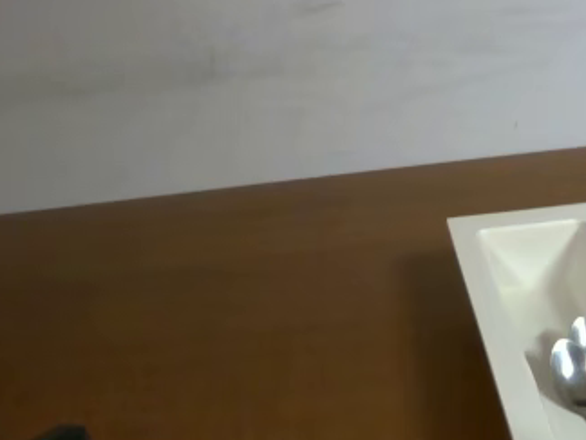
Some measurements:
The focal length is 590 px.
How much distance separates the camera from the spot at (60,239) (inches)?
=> ~23.9in
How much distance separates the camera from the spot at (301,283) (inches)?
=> ~17.9in
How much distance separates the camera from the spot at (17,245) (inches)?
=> ~24.1in
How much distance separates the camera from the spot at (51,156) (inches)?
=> ~25.5in
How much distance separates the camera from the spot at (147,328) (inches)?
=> ~17.4in
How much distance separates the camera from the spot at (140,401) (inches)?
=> ~14.7in
